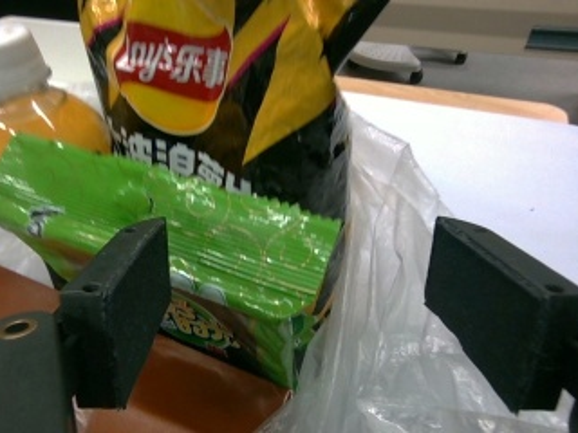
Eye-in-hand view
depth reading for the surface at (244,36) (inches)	4.8
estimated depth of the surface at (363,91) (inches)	19.6
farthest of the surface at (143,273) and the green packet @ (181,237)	green packet @ (181,237)
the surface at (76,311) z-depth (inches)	2.4
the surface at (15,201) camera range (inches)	4.3
